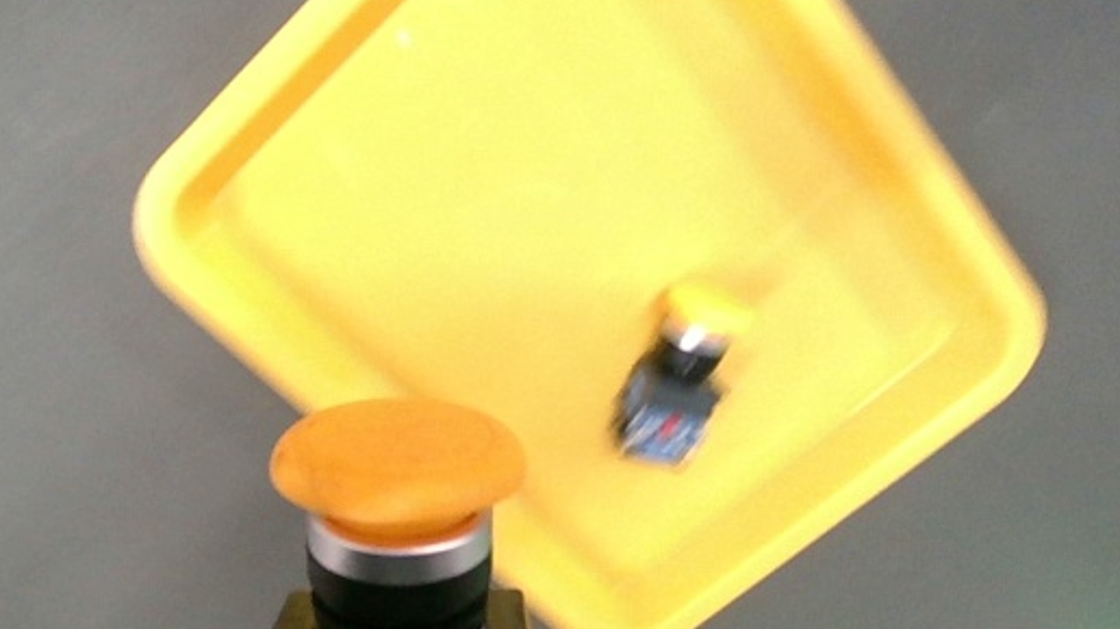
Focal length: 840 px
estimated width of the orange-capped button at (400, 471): 3.8 centimetres
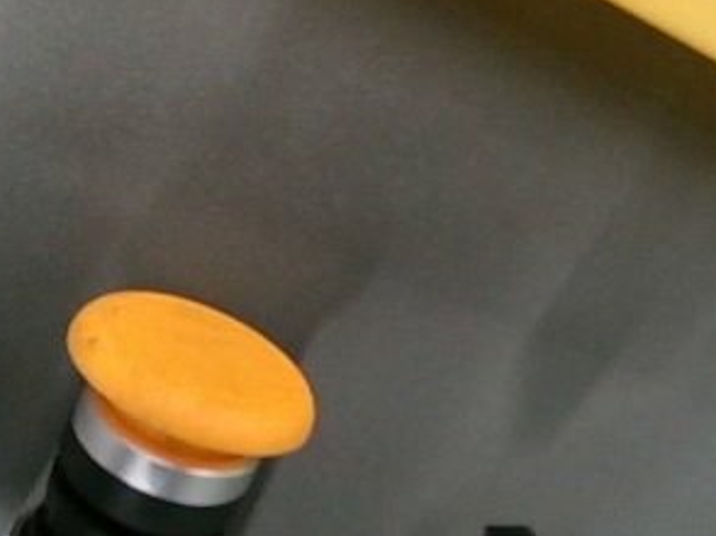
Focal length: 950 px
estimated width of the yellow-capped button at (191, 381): 3.7 centimetres
